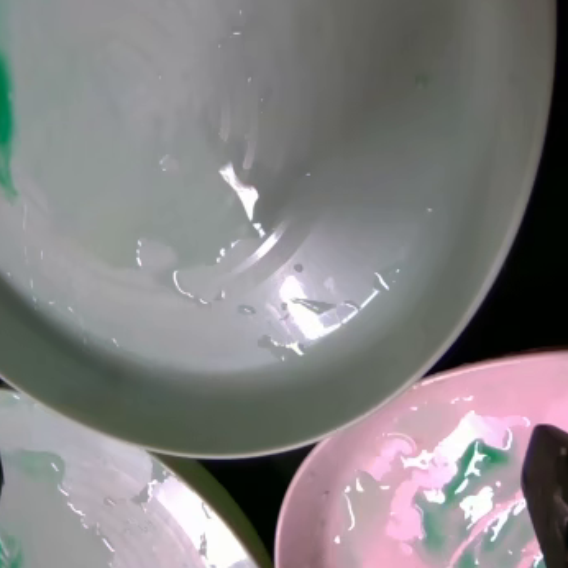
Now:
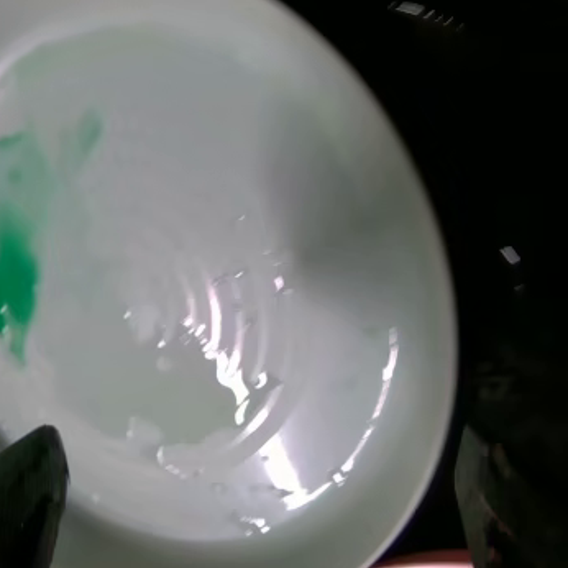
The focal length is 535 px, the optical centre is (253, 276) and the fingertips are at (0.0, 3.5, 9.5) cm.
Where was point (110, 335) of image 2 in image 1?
[102, 147]
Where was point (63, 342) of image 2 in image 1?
[51, 162]
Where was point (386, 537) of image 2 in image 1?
[442, 343]
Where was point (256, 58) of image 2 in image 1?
out of view
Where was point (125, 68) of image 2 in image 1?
out of view
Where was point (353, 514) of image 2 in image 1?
[405, 324]
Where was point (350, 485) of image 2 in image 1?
[400, 290]
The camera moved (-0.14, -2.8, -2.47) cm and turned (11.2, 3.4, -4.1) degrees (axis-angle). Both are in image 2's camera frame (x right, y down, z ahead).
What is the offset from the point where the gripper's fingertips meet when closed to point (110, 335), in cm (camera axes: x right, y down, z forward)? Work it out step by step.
In image 1: (102, 147)
Lens distortion: small
Corrected for the turn = (102, 147) rotated by (-11.2, -3.4, 4.1) degrees = (78, 241)
Parallax in y = 241 - 335 = -94 px
Pixels from centre = 241 - 276 = -35 px
Depth = (focal length * move down - pixels from centre * move ahead) / parallax = (535 * (-2.8) - (-35) * (-2.47)) / (-94) = (-1498 - 86.45) / (-94) = -1584.45 / (-94) = 16.9 cm
Right of the camera = (x - centre x) * depth / focal length = (110 - 253) * 16.9 / 535 = -4.5 cm
Down from the camera = (y - centre y) * depth / focal length = (335 - 276) * 16.9 / 535 = 1.9 cm
From the fingertips = (right, down, depth) - fingertips = (-4.5, 1.9, 16.9) - (0.0, 3.5, 9.5) = (-4.5, -1.6, 7.4) cm
Between the fingers? no
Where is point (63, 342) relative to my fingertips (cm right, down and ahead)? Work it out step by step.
In image 1: (51, 162)
Lens distortion: small
Corrected for the turn = (51, 162) rotated by (-11.2, -3.4, 4.1) degrees = (24, 252)
Parallax in y = 252 - 342 = -90 px
Pixels from centre = 252 - 276 = -24 px
Depth = (focal length * move down - pixels from centre * move ahead) / parallax = (535 * (-2.8) - (-24) * (-2.47)) / (-90) = (-1498 - 59.28) / (-90) = -1557.28 / (-90) = 17.3 cm
Right of the camera = (x - centre x) * depth / focal length = (63 - 253) * 17.3 / 535 = -6.1 cm
Down from the camera = (y - centre y) * depth / focal length = (342 - 276) * 17.3 / 535 = 2.1 cm
From the fingertips = (right, down, depth) - fingertips = (-6.1, 2.1, 17.3) - (0.0, 3.5, 9.5) = (-6.1, -1.4, 7.8) cm
Between the fingers? no
